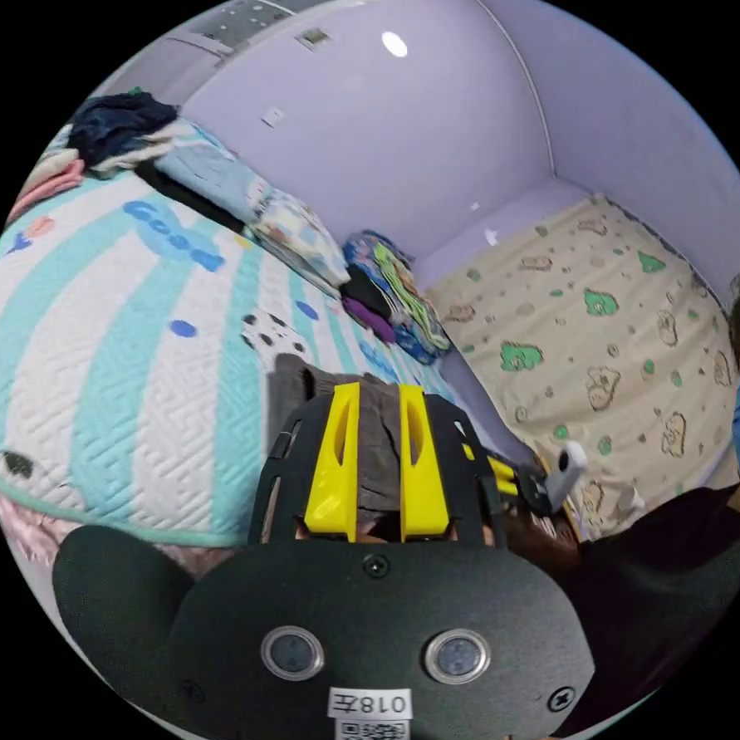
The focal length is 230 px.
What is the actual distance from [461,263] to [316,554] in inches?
100.55

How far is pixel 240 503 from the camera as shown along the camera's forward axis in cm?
23.0

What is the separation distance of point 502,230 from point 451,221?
0.574m

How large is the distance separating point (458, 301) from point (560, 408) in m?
1.229

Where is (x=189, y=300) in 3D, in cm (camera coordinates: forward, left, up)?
(34.3, 32.9, 13.1)

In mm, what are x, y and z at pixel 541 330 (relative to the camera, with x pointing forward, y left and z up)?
(1427, -1264, 315)

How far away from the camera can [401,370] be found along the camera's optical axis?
4.183ft

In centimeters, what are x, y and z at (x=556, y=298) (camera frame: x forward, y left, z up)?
(141.4, -143.4, 58.3)

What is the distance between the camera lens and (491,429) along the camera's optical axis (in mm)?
1564

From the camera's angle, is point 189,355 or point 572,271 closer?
point 189,355

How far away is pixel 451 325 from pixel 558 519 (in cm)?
162.5

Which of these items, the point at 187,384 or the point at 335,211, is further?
the point at 335,211

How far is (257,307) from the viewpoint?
1.717 feet

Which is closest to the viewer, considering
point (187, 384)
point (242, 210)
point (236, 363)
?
point (187, 384)

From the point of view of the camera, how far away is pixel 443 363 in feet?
6.495

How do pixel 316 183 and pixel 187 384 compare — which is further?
pixel 316 183

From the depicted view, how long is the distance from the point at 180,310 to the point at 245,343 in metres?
0.138

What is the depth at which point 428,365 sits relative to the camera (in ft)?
6.313

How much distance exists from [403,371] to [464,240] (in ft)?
6.422

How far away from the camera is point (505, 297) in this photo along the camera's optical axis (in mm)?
1677

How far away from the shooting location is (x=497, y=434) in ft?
4.982

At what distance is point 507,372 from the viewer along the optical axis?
1.503 metres

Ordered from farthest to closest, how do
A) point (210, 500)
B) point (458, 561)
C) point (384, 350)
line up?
point (384, 350) → point (210, 500) → point (458, 561)
